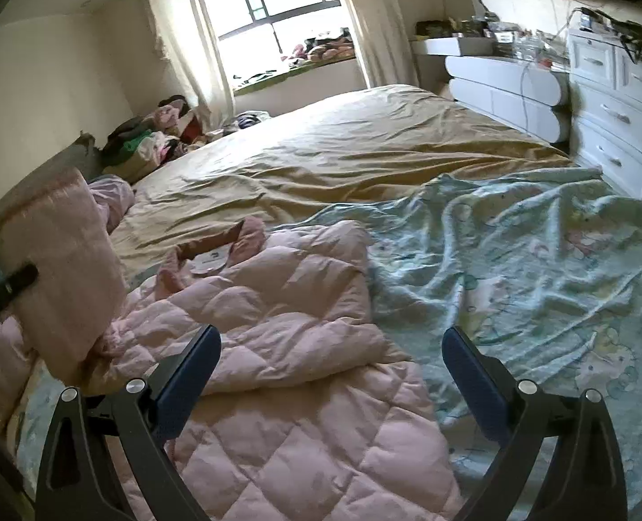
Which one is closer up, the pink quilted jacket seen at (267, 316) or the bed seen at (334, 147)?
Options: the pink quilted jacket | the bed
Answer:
the pink quilted jacket
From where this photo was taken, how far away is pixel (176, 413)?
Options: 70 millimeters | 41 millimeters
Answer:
70 millimeters
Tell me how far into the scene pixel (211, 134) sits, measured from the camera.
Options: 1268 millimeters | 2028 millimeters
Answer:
2028 millimeters
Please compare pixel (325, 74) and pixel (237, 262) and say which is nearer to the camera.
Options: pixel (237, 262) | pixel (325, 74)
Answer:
pixel (237, 262)
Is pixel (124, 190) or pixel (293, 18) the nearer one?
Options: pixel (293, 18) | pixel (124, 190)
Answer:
pixel (124, 190)
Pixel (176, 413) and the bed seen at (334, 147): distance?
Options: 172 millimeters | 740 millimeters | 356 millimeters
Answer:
740 millimeters
